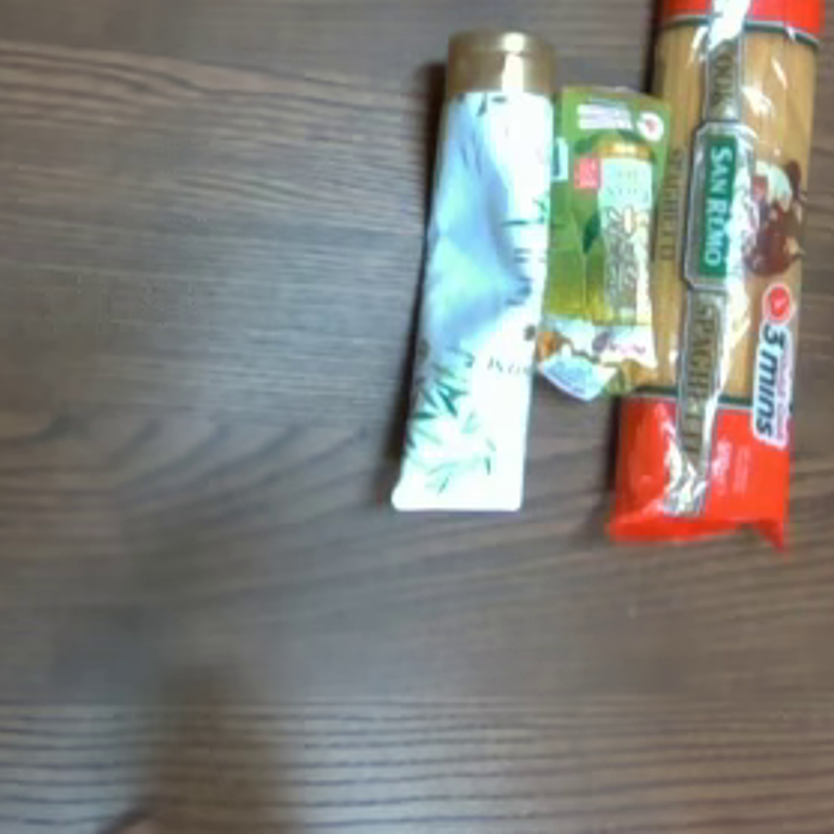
To centre the green packet at (596, 354) by extending the frame, which side should I extend, left or right? Answer in JSON.
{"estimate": "right"}
The green packet at (596, 354) never gets reached by a sideways scan starting at the image centre if the scan goes which way, right or left? Answer in JSON.
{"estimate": "left"}
